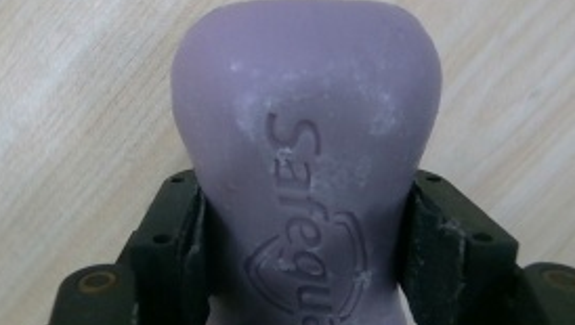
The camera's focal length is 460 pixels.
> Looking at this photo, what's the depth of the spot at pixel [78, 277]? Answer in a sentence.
Looking through the camera, the spot at pixel [78, 277] is about 6.8 centimeters away.
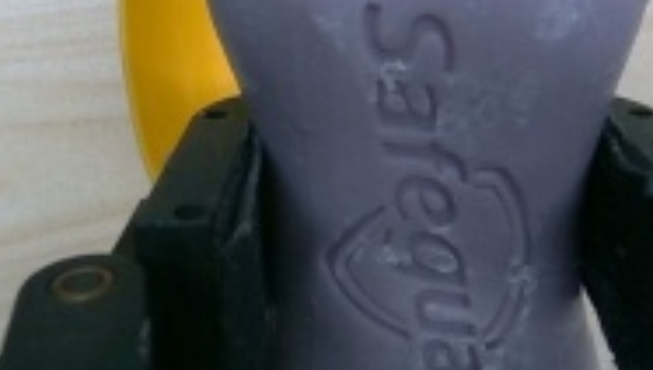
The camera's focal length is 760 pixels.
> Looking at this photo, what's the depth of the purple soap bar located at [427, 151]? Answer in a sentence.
Looking through the camera, the purple soap bar located at [427, 151] is about 7.8 centimeters away.
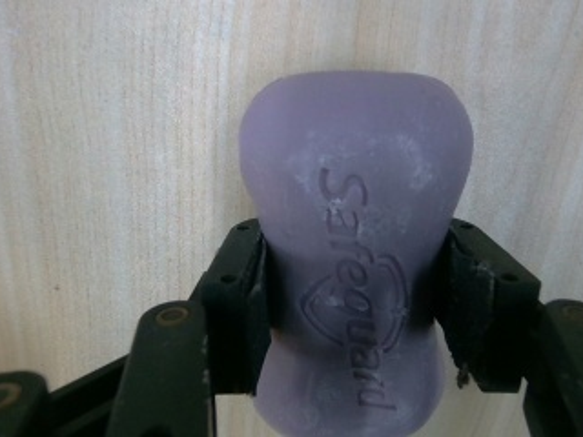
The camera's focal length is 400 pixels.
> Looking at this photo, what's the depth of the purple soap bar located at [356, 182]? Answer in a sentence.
Looking through the camera, the purple soap bar located at [356, 182] is about 7.1 centimeters away.
